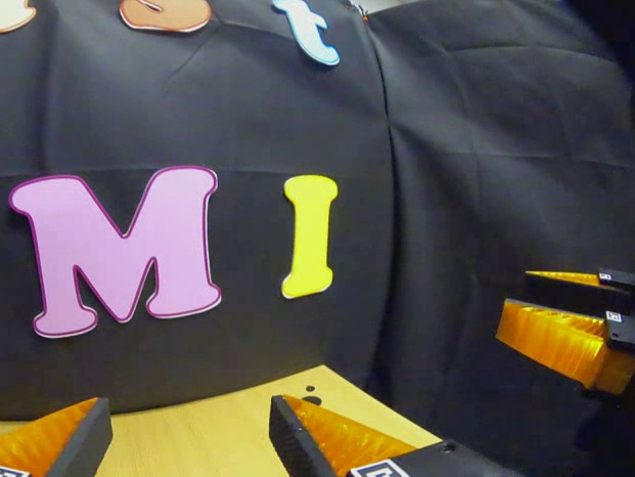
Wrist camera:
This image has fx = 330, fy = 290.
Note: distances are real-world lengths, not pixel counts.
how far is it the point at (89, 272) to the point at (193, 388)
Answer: About 36.2 centimeters
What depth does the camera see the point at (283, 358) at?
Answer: About 71.9 centimeters
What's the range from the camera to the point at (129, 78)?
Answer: About 42.8 centimeters
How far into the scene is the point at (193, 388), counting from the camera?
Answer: About 58.6 centimeters
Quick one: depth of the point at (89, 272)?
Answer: About 42.0 centimeters
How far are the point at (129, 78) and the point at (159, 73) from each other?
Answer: About 5.5 centimeters
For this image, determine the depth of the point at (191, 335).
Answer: About 55.6 centimeters
